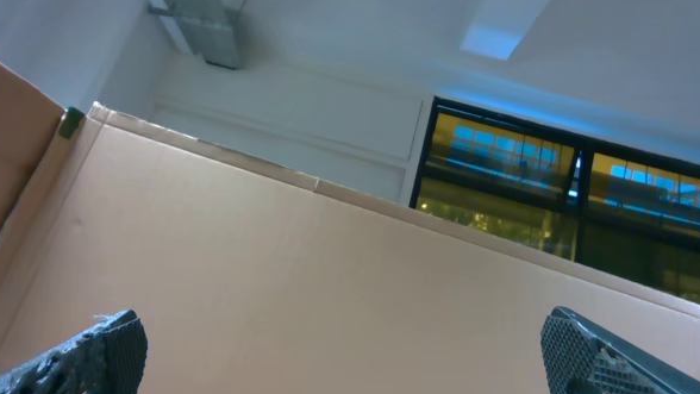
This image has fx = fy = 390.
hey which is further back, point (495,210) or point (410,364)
Point (495,210)
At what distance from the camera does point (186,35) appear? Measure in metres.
2.54 metres
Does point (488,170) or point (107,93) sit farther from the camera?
Point (488,170)
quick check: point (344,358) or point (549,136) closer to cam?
Point (344,358)
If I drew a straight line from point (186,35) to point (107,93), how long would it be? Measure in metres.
0.66 metres
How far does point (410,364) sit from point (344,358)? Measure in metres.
0.13 metres
